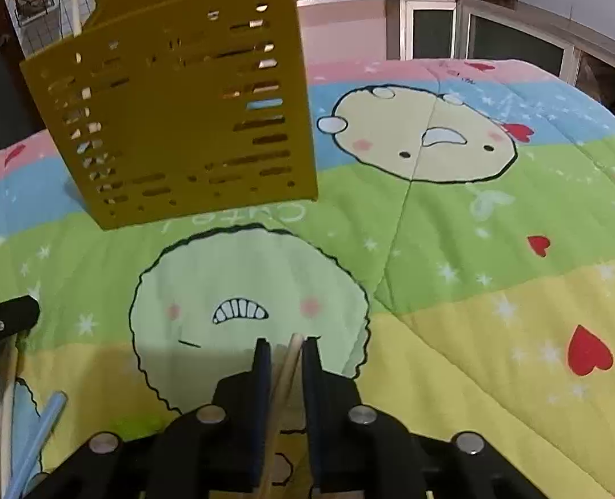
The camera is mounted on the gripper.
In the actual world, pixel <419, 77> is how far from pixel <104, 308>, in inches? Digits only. 13
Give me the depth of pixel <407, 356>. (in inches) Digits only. 5
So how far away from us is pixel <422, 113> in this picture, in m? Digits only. 0.26
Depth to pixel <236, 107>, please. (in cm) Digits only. 17
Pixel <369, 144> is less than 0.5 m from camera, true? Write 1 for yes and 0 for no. 1
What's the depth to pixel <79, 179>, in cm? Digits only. 18
